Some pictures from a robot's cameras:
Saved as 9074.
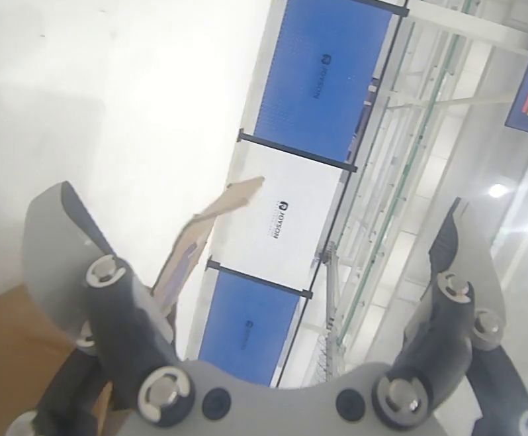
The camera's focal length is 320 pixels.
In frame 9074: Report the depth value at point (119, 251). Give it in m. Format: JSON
{"result_m": 0.29}
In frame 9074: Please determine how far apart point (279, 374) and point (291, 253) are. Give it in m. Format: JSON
{"result_m": 1.55}
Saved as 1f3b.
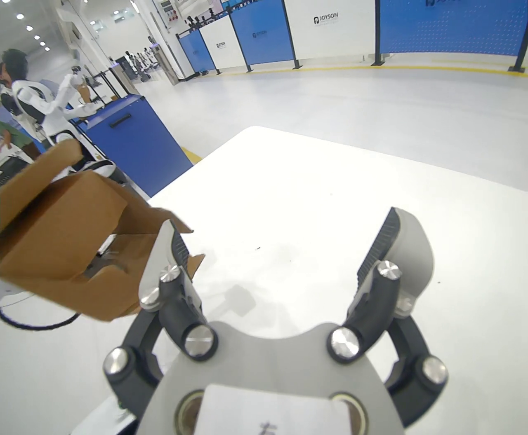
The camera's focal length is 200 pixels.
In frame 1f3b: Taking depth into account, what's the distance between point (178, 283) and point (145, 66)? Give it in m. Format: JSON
{"result_m": 6.94}
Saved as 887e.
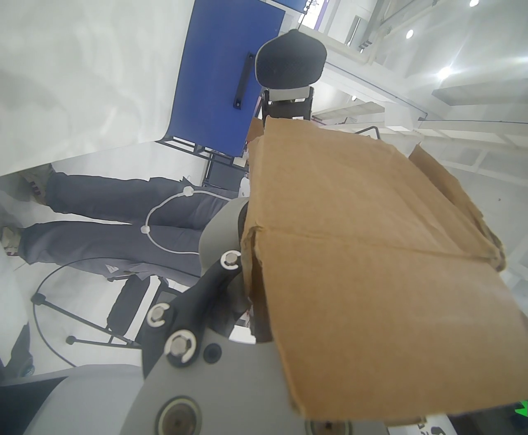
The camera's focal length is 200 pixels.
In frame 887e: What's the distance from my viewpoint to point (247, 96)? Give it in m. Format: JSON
{"result_m": 0.55}
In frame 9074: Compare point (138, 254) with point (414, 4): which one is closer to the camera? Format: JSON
{"result": "point (138, 254)"}
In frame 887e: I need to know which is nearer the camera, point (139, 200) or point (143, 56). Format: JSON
{"result": "point (143, 56)"}
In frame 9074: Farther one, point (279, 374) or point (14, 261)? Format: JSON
{"result": "point (279, 374)"}
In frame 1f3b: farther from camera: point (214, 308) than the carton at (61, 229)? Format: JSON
{"result": true}
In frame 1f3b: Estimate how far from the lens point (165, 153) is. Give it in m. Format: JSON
{"result_m": 1.37}
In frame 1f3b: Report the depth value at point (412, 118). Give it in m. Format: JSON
{"result_m": 1.63}
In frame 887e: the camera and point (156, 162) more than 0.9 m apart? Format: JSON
{"result": true}
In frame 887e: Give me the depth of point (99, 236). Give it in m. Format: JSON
{"result_m": 0.67}
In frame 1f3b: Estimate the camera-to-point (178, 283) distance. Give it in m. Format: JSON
{"result_m": 0.08}
